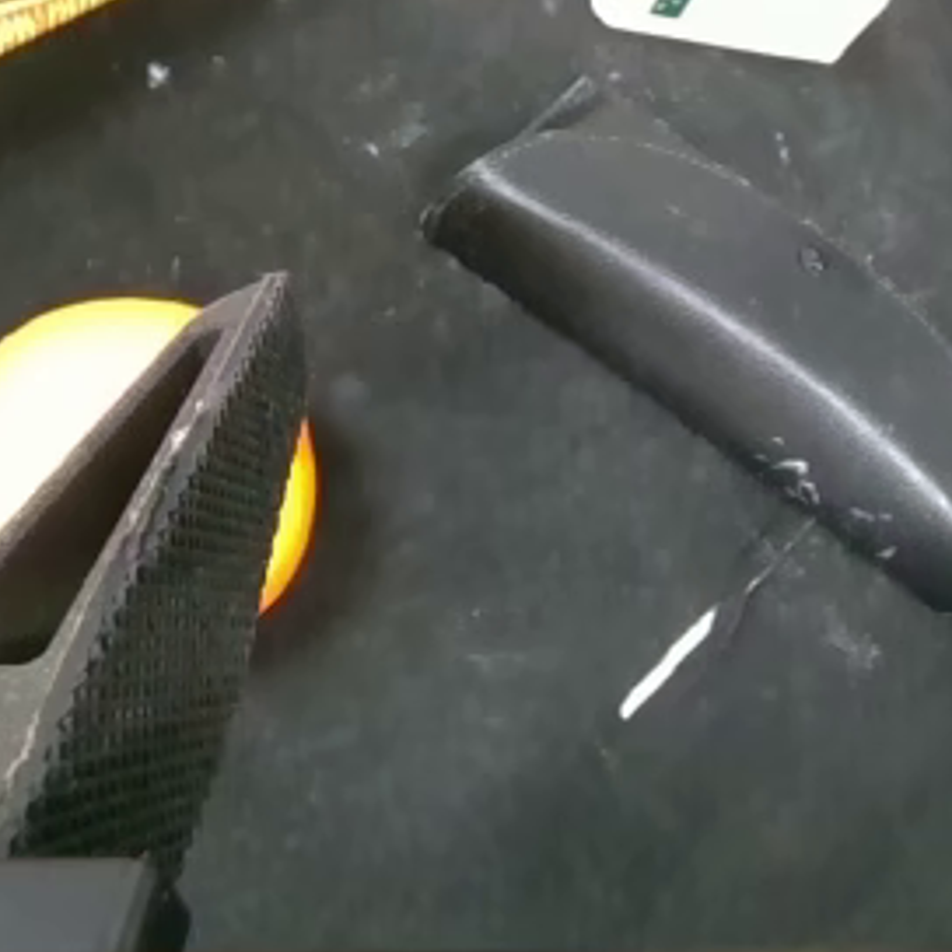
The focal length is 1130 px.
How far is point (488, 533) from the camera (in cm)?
28.2
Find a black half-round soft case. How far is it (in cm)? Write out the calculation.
Pixel: (736, 365)
Edge pixels: (698, 429), (832, 246)
Apparent span = √((832 − 698)² + (429 − 246)²) = 227 px
Real span ≈ 6.2 cm
Depth = focal length × real span ÷ apparent span = 1130 × 6.2 ÷ 227 = 30.9 cm
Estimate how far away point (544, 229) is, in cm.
27.6
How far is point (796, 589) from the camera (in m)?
0.304
